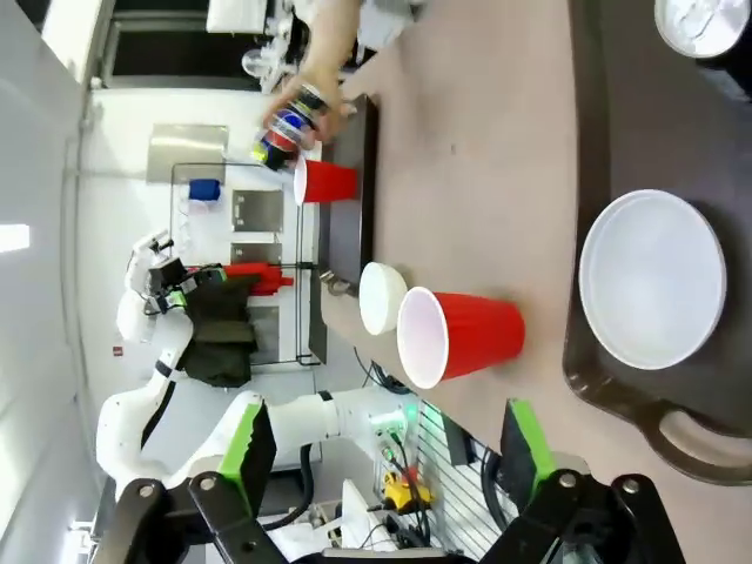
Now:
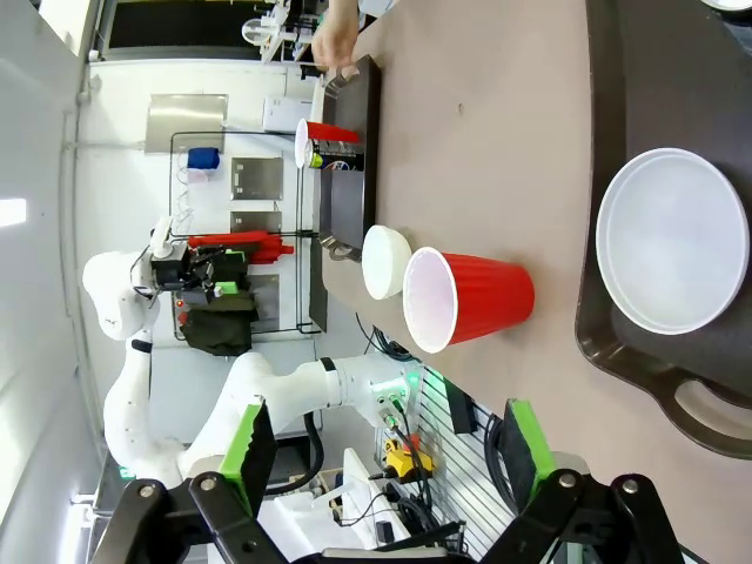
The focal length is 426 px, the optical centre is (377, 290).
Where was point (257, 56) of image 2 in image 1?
[258, 88]
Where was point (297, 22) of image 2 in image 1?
[297, 55]
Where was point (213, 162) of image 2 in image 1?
[214, 194]
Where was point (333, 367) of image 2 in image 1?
[330, 397]
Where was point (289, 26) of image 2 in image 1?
[289, 58]
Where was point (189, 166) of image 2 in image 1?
[190, 197]
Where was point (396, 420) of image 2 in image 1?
[394, 452]
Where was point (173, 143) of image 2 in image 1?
[174, 174]
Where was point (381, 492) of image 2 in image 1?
[380, 523]
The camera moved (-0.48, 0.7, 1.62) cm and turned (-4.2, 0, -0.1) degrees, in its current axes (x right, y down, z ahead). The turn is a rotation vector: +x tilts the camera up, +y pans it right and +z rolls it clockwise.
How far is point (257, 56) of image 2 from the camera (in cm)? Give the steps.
In image 1: (258, 88)
Lens distortion: too large to triangulate
Estimated depth ≈ 337.2 cm
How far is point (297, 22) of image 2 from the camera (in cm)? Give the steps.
In image 1: (297, 55)
Lens distortion: too large to triangulate
Estimated depth ≈ 239.4 cm
